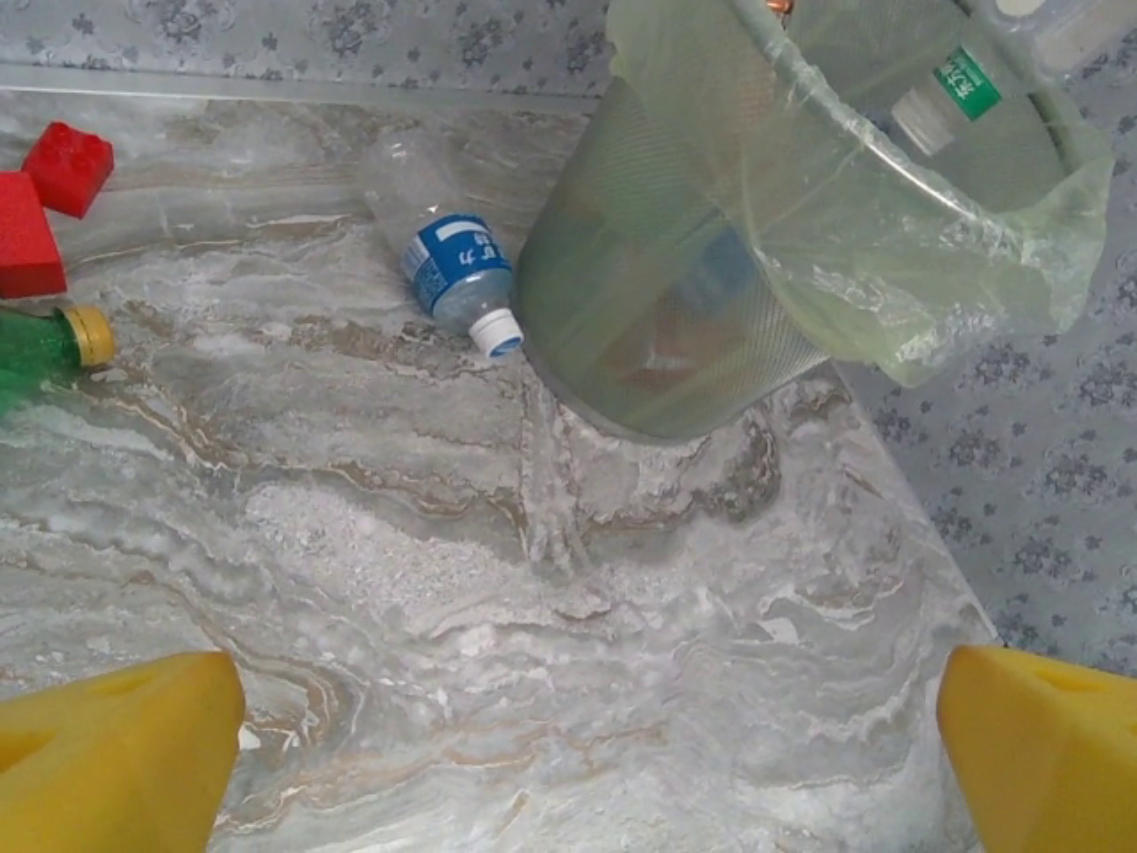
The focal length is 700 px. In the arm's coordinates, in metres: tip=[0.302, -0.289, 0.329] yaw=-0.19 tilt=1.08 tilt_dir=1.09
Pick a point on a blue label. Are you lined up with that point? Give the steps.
Blue label: pixel (455, 247)
Going straight down, the gripper lands at: (282, 807)
Gap right in the picture: about 0.028 m
Gap up in the picture: about 0.315 m
Picture right, in the arm's axes = (cos(yaw), sin(yaw)) = (cos(-0.19), sin(-0.19)) = (0.982, -0.189)
Picture up, in the arm's axes = (-sin(yaw), cos(yaw)) = (0.189, 0.982)
Move = gap right * picture right + gap up * picture up = 0.028 * (0.982, -0.189) + 0.315 * (0.189, 0.982) = (0.087, 0.304) m
New position = tip + move = (0.302, -0.289) + (0.087, 0.304) = (0.389, 0.015) m
Distance to move = sqrt(0.087^2 + 0.304^2) = 0.316 m
Lined up (within 0.02 m)? 0.316 >= 0.02, so no
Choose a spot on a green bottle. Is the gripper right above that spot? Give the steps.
Green bottle: pixel (54, 347)
Going straight down, the gripper lands at: (282, 807)
Gap right in the picture: about -0.155 m
Gap up in the picture: about 0.191 m
Picture right, in the arm's axes = (cos(yaw), sin(yaw)) = (cos(-0.19), sin(-0.19)) = (0.982, -0.189)
Picture up, in the arm's axes = (-sin(yaw), cos(yaw)) = (0.189, 0.982)
Move = gap right * picture right + gap up * picture up = -0.155 * (0.982, -0.189) + 0.191 * (0.189, 0.982) = (-0.116, 0.217) m
New position = tip + move = (0.302, -0.289) + (-0.116, 0.217) = (0.186, -0.072) m
Distance to move = sqrt((-0.116)^2 + 0.217^2) = 0.246 m
Lined up (within 0.02 m)? 0.246 >= 0.02, so no
